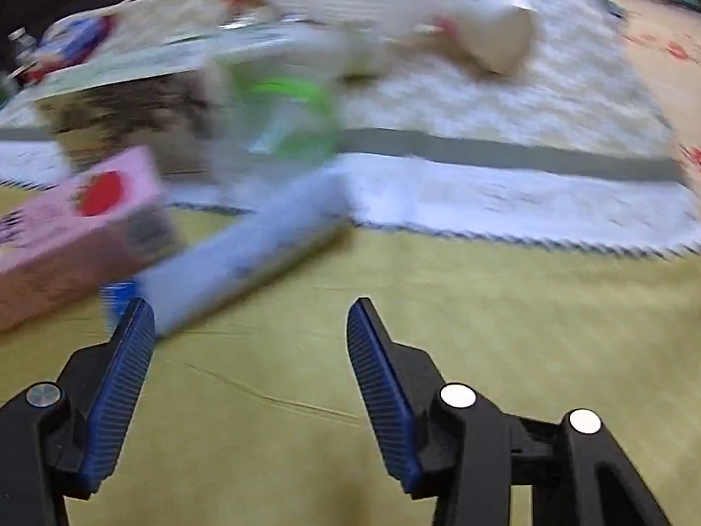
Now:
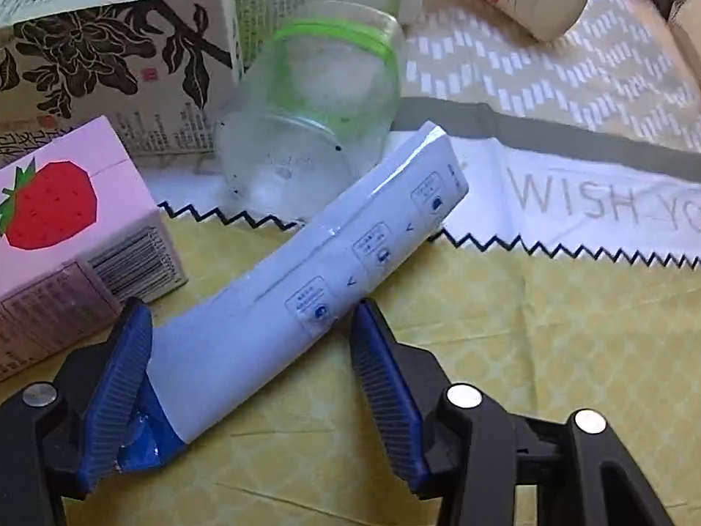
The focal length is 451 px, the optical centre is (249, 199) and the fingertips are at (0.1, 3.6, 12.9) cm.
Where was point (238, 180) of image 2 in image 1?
[218, 184]
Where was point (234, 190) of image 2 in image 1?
[218, 193]
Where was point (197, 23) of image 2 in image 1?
[196, 88]
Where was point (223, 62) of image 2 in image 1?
[220, 110]
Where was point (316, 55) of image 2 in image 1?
[273, 107]
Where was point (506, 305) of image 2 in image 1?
[393, 272]
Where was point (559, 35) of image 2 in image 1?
[516, 66]
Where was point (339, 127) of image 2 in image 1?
[285, 155]
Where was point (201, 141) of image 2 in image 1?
[207, 161]
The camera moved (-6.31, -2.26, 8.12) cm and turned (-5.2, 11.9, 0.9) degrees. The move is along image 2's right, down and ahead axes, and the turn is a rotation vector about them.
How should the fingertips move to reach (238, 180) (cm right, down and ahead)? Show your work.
Match in image 1: (218, 184)
Lens distortion: small
Without the rotation = (218, 184) rotated by (5.2, -11.9, -0.9) degrees = (120, 143)
Disparity in x = 120 - 238 = -118 px
Pixels from centre = 120 - 249 = -129 px
Depth = (focal length * move right - pixels from centre * move ahead) / disparity = (451 * (-6.31) - (-129) * 8.12) / (-118) = (-2845.81 - (-1047.48)) / (-118) = -1798.33 / (-118) = 15.2 cm
Right of the camera = (x - centre x) * depth / focal length = (238 - 249) * 15.2 / 451 = -0.4 cm
Down from the camera = (y - centre y) * depth / focal length = (180 - 199) * 15.2 / 451 = -0.6 cm
Offset = (right, down, depth) - fingertips = (-0.4, -0.6, 15.2) - (0.1, 3.6, 12.9) = (-0.5, -4.2, 2.3) cm
If I closed now, would that point be between the fingertips? no
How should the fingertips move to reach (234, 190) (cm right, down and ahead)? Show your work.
Match in image 1: (218, 193)
Lens distortion: small
Without the rotation = (218, 193) rotated by (5.2, -11.9, -0.9) degrees = (120, 152)
Disparity in x = 120 - 234 = -114 px
Pixels from centre = 120 - 249 = -129 px
Depth = (focal length * move right - pixels from centre * move ahead) / disparity = (451 * (-6.31) - (-129) * 8.12) / (-114) = (-2845.81 - (-1047.48)) / (-114) = -1798.33 / (-114) = 15.8 cm
Right of the camera = (x - centre x) * depth / focal length = (234 - 249) * 15.8 / 451 = -0.5 cm
Down from the camera = (y - centre y) * depth / focal length = (190 - 199) * 15.8 / 451 = -0.3 cm
Offset = (right, down, depth) - fingertips = (-0.5, -0.3, 15.8) - (0.1, 3.6, 12.9) = (-0.6, -3.9, 2.9) cm
If I closed now, would that point be between the fingertips? no
